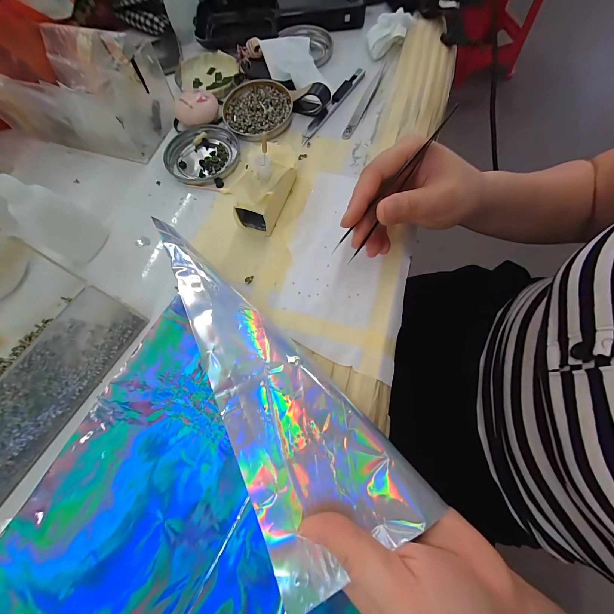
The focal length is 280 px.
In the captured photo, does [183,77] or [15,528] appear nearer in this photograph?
[15,528]

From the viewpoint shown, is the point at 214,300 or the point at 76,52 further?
the point at 76,52

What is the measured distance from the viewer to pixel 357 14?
0.37m

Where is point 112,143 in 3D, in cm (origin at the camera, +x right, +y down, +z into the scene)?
(-20.4, -17.2, 29.3)

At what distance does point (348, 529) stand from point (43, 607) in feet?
0.65

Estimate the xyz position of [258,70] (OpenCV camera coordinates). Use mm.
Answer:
(-58, -279, 329)

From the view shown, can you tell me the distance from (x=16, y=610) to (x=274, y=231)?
31.0cm

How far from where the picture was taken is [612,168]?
27.5 centimetres

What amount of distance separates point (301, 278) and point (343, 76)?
284 mm

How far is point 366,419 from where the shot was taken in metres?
0.19

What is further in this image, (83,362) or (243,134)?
(243,134)

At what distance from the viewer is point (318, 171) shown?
29.2 cm

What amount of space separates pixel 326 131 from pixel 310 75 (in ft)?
0.29

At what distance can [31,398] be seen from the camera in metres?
0.21

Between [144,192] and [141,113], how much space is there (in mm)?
78

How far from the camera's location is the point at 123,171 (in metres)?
0.31

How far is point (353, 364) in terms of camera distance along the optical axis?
8.57 inches

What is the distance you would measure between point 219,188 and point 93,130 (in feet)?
0.46

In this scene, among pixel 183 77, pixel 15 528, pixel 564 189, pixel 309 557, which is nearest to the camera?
pixel 309 557

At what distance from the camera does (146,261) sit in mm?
261

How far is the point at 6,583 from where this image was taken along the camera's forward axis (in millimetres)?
174

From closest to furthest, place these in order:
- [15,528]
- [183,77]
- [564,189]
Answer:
[15,528]
[564,189]
[183,77]

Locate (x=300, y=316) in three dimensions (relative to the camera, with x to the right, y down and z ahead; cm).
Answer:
(-0.6, 0.8, 23.7)
